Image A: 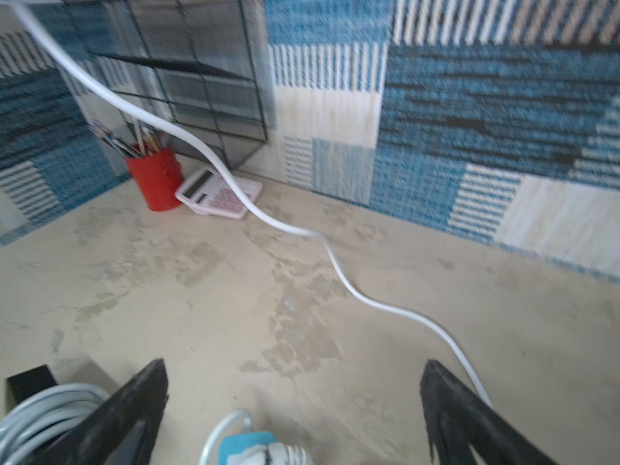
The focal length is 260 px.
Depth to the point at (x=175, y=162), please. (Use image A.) 523 mm
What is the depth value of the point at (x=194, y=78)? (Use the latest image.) 574 mm
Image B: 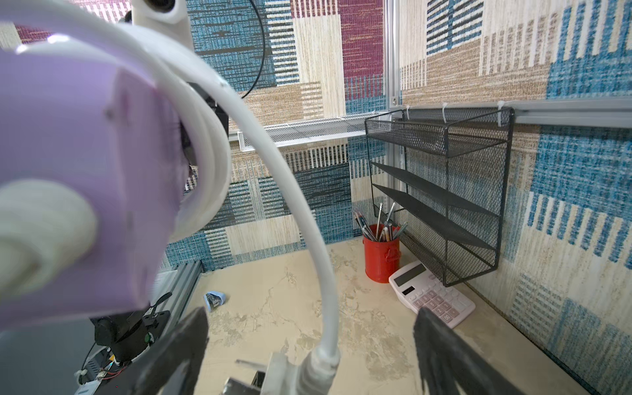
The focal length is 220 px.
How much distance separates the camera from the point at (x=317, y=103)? 711 mm
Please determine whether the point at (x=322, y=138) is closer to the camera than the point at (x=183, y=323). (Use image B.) No
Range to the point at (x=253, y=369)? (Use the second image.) 431 mm
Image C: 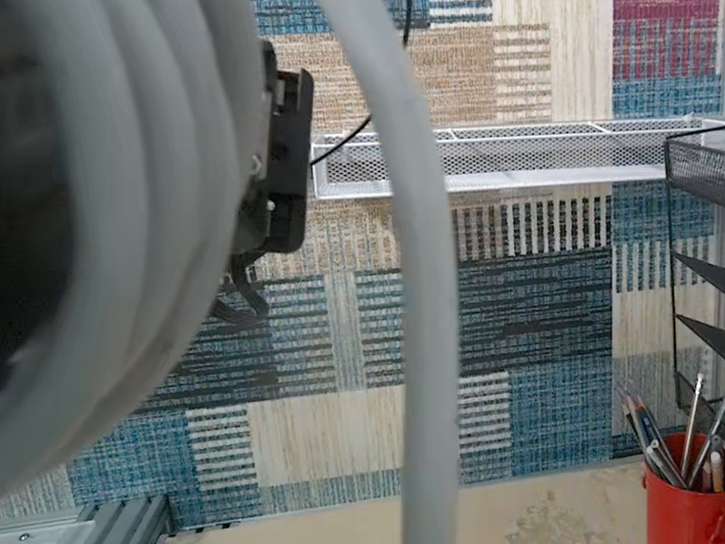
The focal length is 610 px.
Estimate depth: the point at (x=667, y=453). 497 mm
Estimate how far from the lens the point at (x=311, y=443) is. 819 mm
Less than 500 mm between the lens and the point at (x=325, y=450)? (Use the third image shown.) No
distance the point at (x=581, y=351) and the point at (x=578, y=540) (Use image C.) 230 mm
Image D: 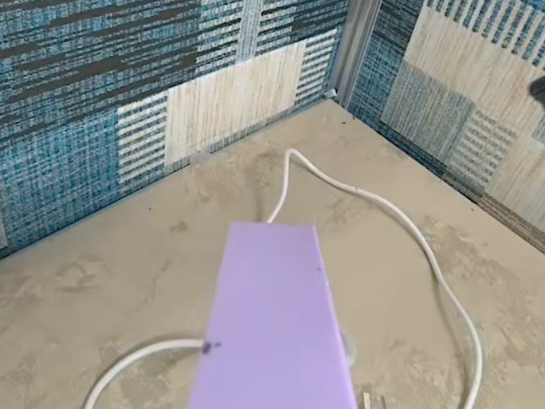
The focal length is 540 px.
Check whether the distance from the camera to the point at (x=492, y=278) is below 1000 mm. Yes
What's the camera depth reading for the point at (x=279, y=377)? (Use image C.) 798 mm
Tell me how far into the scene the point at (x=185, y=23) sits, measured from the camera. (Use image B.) 188 mm
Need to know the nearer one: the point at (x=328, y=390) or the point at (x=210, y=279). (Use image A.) The point at (x=328, y=390)
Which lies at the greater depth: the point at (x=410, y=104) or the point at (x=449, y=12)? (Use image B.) The point at (x=410, y=104)
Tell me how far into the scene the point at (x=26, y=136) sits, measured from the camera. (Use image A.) 525 mm
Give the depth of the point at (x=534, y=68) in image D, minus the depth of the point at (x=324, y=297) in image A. 314 mm
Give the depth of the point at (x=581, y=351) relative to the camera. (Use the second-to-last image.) 764 mm
